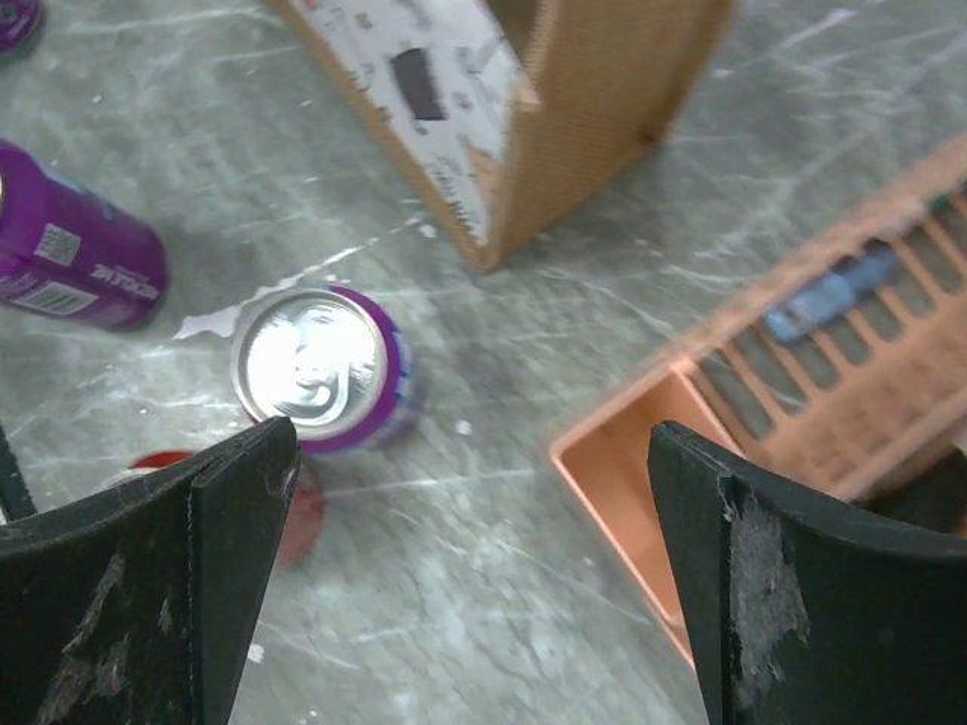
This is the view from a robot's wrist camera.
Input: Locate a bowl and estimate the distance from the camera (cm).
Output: Not in this picture.
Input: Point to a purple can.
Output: x=318, y=370
